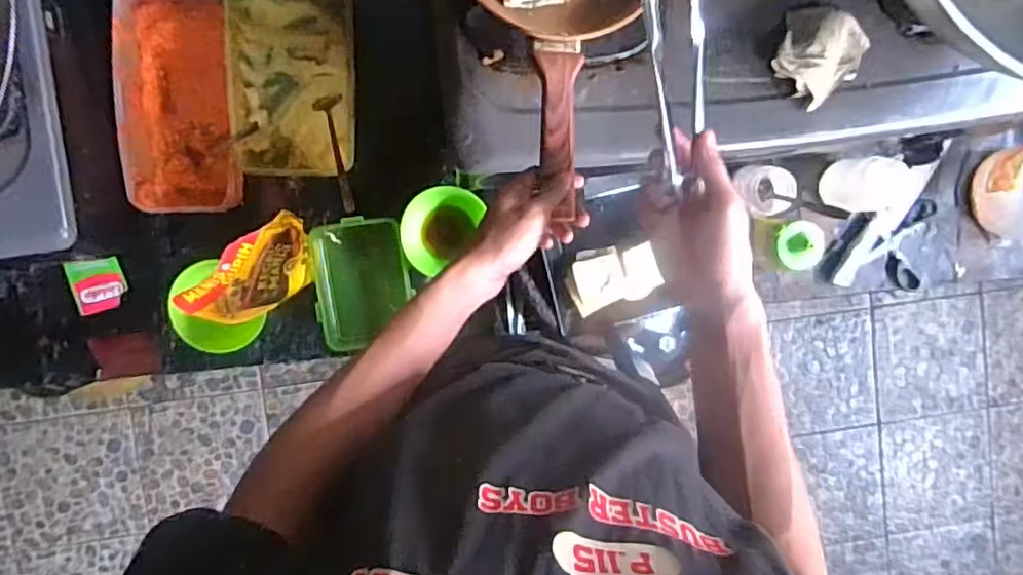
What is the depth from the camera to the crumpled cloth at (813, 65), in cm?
66.8
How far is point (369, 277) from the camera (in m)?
0.790
